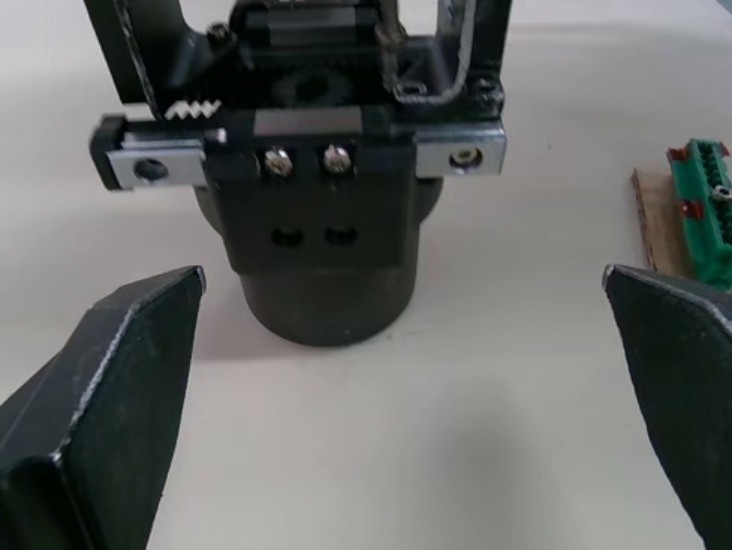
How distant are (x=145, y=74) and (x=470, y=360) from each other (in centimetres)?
9.3

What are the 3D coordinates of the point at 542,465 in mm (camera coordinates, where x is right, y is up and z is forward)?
(36, -39, 123)

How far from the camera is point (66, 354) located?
0.223 ft

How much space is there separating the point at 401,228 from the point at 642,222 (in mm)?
95

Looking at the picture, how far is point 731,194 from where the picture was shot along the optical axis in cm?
15.2

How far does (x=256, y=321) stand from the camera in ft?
0.494

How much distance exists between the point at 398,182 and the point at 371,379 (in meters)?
0.056

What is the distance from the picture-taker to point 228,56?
0.377ft

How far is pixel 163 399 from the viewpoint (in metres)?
0.082

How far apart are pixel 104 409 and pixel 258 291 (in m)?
0.071

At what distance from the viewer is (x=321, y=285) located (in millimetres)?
125

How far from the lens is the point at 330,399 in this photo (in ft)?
0.444

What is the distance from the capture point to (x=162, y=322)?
0.085m

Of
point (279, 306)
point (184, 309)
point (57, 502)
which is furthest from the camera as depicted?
point (279, 306)

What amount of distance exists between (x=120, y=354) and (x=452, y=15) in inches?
2.86

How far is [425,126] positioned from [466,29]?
0.68 inches

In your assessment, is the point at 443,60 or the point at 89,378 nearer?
the point at 89,378

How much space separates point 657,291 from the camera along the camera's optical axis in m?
0.088

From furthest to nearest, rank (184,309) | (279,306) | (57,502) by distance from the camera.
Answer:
(279,306)
(184,309)
(57,502)

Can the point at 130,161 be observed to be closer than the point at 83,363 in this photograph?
No

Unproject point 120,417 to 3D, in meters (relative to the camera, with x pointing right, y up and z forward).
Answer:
(-0.028, -0.016, 0.067)

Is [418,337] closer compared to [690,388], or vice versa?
[690,388]

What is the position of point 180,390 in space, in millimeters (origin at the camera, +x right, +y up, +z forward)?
(-29, -18, 91)
